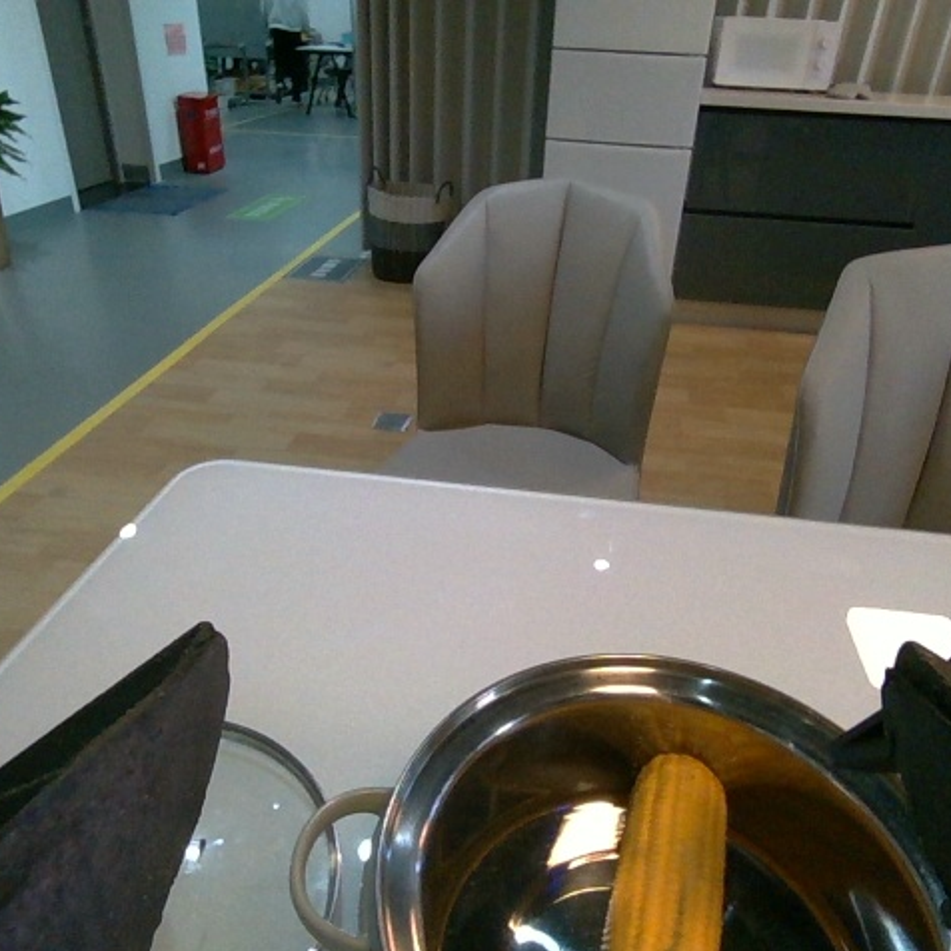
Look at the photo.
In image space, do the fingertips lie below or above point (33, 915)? Above.
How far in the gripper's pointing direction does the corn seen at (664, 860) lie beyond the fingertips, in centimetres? 13.9cm.
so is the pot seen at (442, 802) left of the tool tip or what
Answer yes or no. Yes.
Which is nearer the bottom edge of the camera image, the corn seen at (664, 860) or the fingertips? The corn seen at (664, 860).
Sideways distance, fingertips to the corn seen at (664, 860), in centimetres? 7.1cm right.
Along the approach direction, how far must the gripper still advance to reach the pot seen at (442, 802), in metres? 0.153m.
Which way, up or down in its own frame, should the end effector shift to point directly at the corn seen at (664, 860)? Down.
